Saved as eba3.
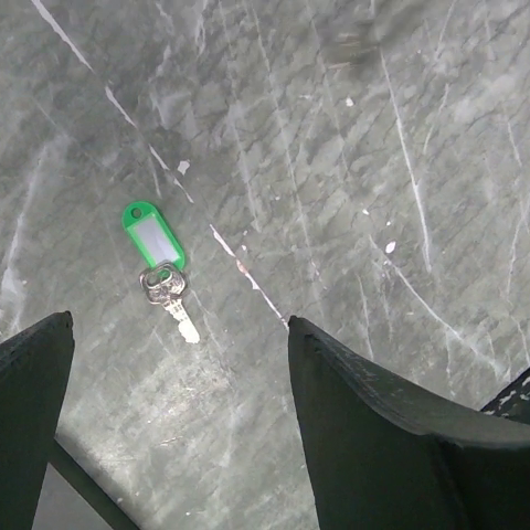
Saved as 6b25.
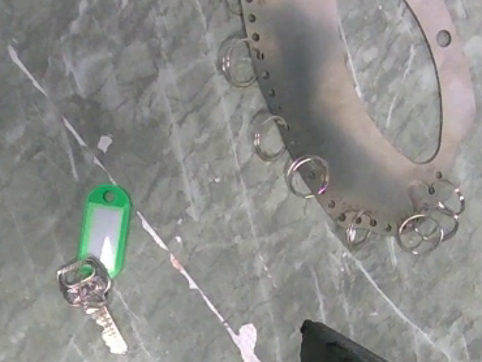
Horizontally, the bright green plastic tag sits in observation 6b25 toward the left.
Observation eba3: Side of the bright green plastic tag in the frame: left.
